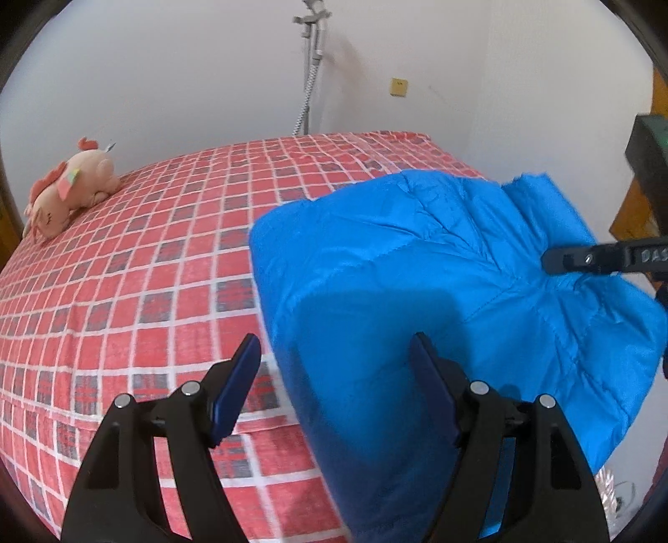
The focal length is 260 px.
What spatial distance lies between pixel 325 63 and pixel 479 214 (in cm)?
109.0

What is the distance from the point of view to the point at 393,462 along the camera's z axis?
8.2 cm

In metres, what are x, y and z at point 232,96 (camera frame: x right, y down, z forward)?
(-0.425, -0.732, 0.803)

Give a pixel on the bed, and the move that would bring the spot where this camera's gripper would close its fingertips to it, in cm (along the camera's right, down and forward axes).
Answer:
(137, 271), offset (-26.2, -3.9, 13.6)

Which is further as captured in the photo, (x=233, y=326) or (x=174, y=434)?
(x=233, y=326)

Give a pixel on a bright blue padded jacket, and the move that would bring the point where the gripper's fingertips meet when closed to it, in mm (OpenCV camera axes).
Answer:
(422, 292), offset (47, -25, 3)

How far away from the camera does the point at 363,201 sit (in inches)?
6.91

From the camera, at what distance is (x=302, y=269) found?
0.144 meters

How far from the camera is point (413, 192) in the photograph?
18.2 cm

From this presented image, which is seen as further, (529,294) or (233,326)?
(233,326)

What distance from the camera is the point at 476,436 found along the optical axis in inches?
2.00

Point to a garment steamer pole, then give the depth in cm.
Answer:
(311, 67), 70.0 cm

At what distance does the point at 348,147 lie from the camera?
0.619 meters

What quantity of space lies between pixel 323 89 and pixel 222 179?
2.599 feet

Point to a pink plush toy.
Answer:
(66, 192)

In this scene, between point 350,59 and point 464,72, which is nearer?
point 350,59

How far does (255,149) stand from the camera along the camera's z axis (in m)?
0.608

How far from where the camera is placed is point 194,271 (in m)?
0.275

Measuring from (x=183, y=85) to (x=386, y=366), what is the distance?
3.900ft

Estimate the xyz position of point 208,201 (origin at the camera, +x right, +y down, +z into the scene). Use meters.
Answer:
(-0.220, -0.127, 0.394)

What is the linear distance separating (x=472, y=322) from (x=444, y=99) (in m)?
1.429
